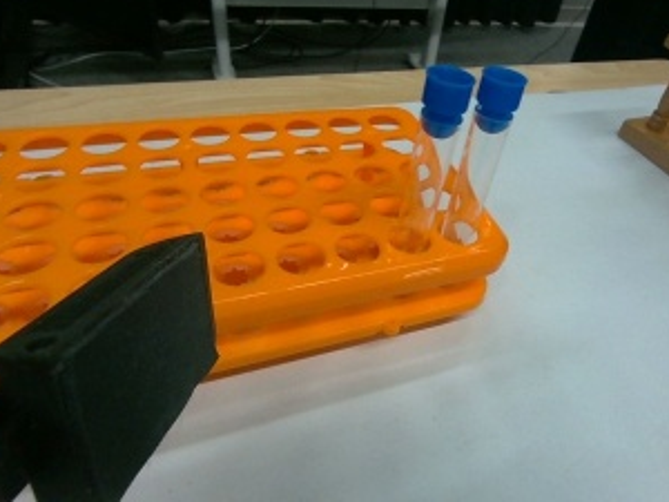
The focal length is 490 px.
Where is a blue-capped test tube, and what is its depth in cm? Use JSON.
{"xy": [502, 83], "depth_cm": 16.3}
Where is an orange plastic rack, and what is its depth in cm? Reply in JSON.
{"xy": [291, 184], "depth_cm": 21.7}
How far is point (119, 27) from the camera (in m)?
1.422
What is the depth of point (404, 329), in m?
0.225
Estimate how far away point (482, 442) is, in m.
0.190
